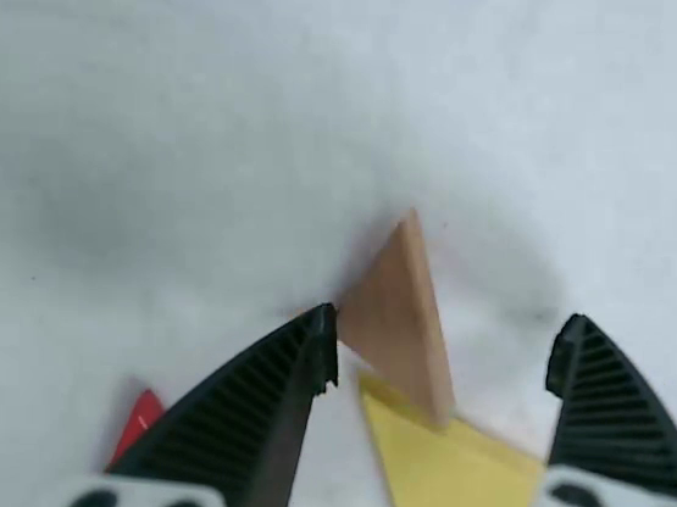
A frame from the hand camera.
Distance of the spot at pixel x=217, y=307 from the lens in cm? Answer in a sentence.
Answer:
The camera is 12.4 centimeters from the spot at pixel x=217, y=307.
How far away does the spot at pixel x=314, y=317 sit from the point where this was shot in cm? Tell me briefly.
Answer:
About 11.5 centimeters from the camera.
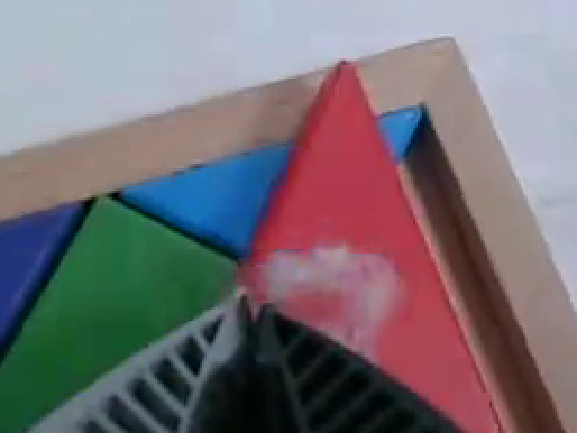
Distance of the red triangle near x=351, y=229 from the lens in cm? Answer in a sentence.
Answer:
The camera is 14.4 centimeters from the red triangle near x=351, y=229.
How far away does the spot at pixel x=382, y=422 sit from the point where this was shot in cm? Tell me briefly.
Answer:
About 10.4 centimeters from the camera.
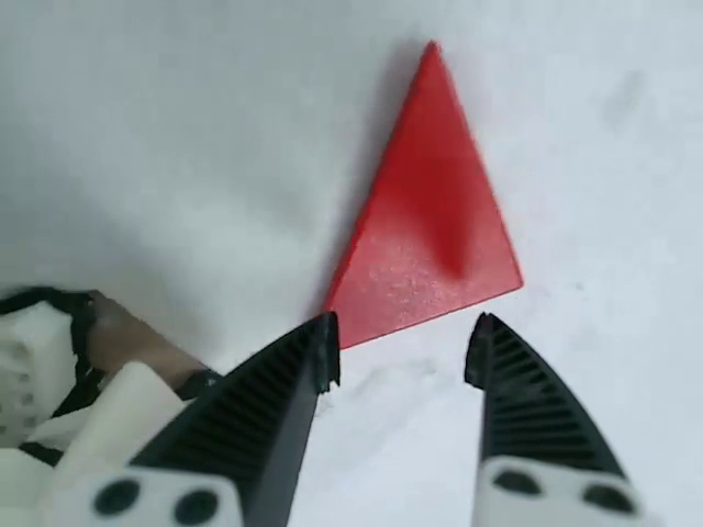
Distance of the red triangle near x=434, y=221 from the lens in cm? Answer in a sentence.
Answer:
The camera is 13.5 centimeters from the red triangle near x=434, y=221.
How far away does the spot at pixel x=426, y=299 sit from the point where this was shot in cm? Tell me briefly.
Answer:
About 14.4 centimeters from the camera.
